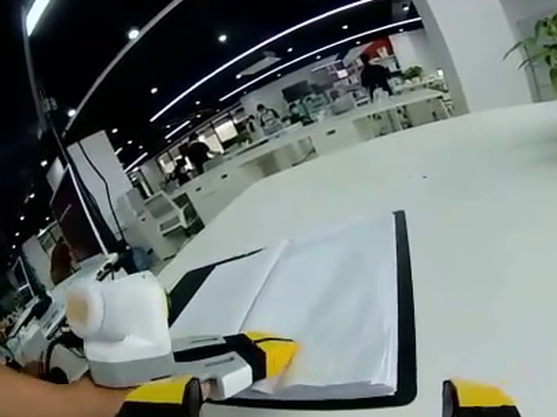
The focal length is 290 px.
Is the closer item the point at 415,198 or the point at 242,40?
the point at 415,198

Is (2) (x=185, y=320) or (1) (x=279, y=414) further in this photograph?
(2) (x=185, y=320)

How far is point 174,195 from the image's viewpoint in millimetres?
3405

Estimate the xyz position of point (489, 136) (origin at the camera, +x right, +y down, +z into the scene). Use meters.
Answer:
(0.517, -0.209, 0.577)

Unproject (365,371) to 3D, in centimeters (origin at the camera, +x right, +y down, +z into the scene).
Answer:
(6.4, 12.1, 18.5)

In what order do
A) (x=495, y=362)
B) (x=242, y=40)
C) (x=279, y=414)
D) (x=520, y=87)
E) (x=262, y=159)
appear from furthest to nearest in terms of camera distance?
1. (x=242, y=40)
2. (x=262, y=159)
3. (x=520, y=87)
4. (x=279, y=414)
5. (x=495, y=362)

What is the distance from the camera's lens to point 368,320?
23.8cm

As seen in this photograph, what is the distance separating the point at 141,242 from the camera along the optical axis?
3771mm

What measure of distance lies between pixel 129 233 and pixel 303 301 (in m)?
4.184

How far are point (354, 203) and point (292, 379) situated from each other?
394 millimetres

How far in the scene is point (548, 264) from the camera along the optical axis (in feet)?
0.612

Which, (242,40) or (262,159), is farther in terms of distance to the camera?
(242,40)

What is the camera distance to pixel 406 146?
2.551ft

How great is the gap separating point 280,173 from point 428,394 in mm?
1113

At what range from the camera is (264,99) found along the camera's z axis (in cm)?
614.7

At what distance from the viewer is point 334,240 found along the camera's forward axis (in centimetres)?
41.8

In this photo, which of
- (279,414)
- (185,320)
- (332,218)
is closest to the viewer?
(279,414)

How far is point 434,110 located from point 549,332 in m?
5.086

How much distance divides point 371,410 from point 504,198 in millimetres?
344

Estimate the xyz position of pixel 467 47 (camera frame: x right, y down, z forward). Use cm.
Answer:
(160.2, -157.4, 192.5)

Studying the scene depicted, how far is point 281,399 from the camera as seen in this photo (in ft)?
0.699

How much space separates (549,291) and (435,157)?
19.10 inches

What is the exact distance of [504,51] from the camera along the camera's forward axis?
1.787 m
